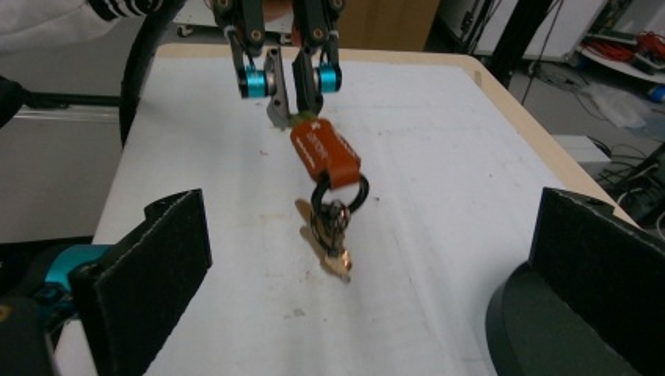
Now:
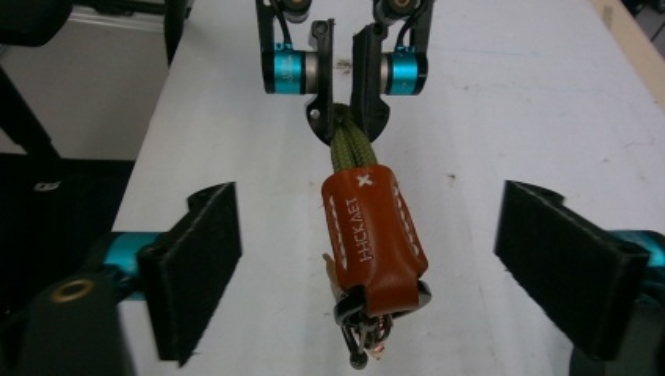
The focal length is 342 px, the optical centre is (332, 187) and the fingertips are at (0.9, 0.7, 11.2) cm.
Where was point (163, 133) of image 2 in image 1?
[128, 189]
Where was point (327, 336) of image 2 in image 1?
[287, 335]
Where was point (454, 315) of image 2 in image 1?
[392, 302]
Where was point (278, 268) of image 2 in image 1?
[241, 286]
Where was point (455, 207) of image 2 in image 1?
[382, 221]
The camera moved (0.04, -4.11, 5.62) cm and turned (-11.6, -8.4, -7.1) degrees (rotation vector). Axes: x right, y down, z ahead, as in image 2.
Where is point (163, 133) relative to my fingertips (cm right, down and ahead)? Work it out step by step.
In image 1: (128, 189)
Lens distortion: small
Corrected for the turn = (128, 189) rotated by (11.6, 8.4, 7.1) degrees = (192, 100)
Disparity in y = 100 - 133 = -33 px
Pixels from centre = 100 - 187 = -87 px
Depth = (focal length * move down - pixels from centre * move ahead) / disparity = (342 * (-4.11) - (-87) * 5.62) / (-33) = (-1405.62 - (-488.94)) / (-33) = -916.68 / (-33) = 27.8 cm
Right of the camera = (x - centre x) * depth / focal length = (163 - 332) * 27.8 / 342 = -13.7 cm
Down from the camera = (y - centre y) * depth / focal length = (133 - 187) * 27.8 / 342 = -4.4 cm
From the fingertips = (right, down, depth) - fingertips = (-13.7, -4.4, 27.8) - (0.9, 0.7, 11.2) = (-14.6, -5.1, 16.6) cm
Between the fingers? no
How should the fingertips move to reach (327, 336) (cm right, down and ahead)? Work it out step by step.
In image 1: (287, 335)
Lens distortion: small
Corrected for the turn = (287, 335) rotated by (11.6, 8.4, 7.1) degrees = (326, 254)
Disparity in y = 254 - 336 = -82 px
Pixels from centre = 254 - 187 = 67 px
Depth = (focal length * move down - pixels from centre * move ahead) / disparity = (342 * (-4.11) - 67 * 5.62) / (-82) = (-1405.62 - 376.54) / (-82) = -1782.16 / (-82) = 21.7 cm
Right of the camera = (x - centre x) * depth / focal length = (327 - 332) * 21.7 / 342 = -0.3 cm
Down from the camera = (y - centre y) * depth / focal length = (336 - 187) * 21.7 / 342 = 9.5 cm
From the fingertips = (right, down, depth) - fingertips = (-0.3, 9.5, 21.7) - (0.9, 0.7, 11.2) = (-1.2, 8.8, 10.5) cm
Between the fingers? no
